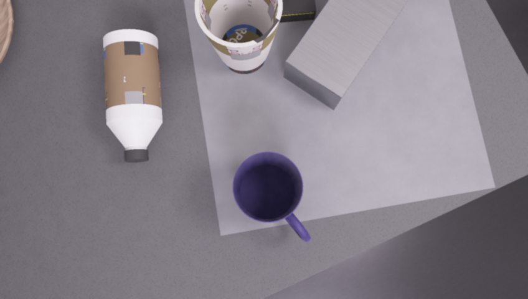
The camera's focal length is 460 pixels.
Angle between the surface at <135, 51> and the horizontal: 23 deg
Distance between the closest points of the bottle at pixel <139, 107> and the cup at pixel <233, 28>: 3.0 in
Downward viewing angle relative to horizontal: 81 deg
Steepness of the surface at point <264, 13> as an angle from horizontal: 84 deg
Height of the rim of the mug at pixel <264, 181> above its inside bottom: 3.8 in
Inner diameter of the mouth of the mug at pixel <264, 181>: 3.0 in
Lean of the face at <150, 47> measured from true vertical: 31 deg
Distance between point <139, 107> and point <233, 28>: 6.8 in
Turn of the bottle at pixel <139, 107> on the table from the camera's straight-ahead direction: 4 deg
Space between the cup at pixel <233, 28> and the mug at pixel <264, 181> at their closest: 4.5 in
